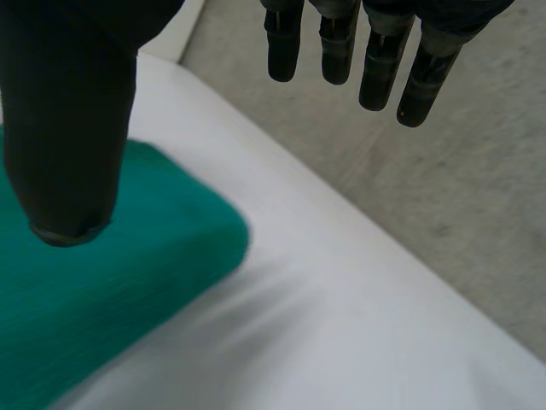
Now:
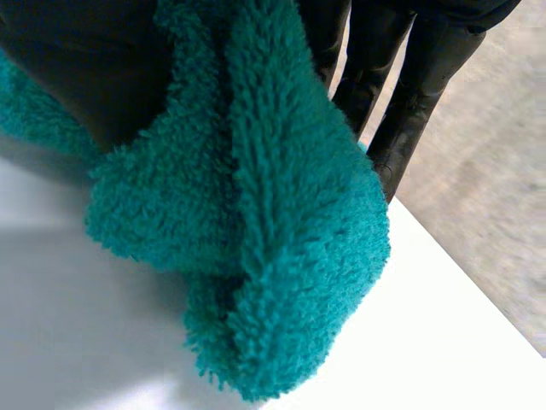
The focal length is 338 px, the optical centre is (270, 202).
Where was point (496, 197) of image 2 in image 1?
[397, 171]
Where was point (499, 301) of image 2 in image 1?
[413, 249]
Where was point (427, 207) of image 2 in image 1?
[352, 187]
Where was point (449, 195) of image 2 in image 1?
[365, 175]
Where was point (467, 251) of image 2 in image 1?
[385, 216]
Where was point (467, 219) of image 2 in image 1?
[380, 191]
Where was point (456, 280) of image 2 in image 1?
[374, 240]
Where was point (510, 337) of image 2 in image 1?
[417, 273]
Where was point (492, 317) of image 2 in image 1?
[404, 262]
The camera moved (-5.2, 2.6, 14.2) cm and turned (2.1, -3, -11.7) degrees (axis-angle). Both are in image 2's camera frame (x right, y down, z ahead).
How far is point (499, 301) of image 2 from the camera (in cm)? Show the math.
Same point in image 1: (413, 249)
Lens distortion: small
Without the rotation = (413, 249) rotated by (-2.1, 3, 11.7) degrees = (421, 294)
Disparity in x = 421 − 499 = -78 px
Pixels from centre = 421 − 270 = 151 px
Depth = (focal length × move right − pixels from centre × move ahead) ÷ disparity = (338 × (-5.2) − 151 × 14.2) ÷ (-78) = (-1757.6 − 2144.2) ÷ (-78) = -3901.8 ÷ (-78) = 50.0 cm
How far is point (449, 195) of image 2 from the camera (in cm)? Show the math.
Same point in image 1: (365, 175)
Lens distortion: small
Without the rotation = (365, 175) rotated by (-2.1, 3, 11.7) degrees = (386, 209)
Disparity in x = 386 − 449 = -63 px
Pixels from centre = 386 − 270 = 116 px
Depth = (focal length × move right − pixels from centre × move ahead) ÷ disparity = (338 × (-5.2) − 116 × 14.2) ÷ (-63) = (-1757.6 − 1647.2) ÷ (-63) = -3404.8 ÷ (-63) = 54.0 cm
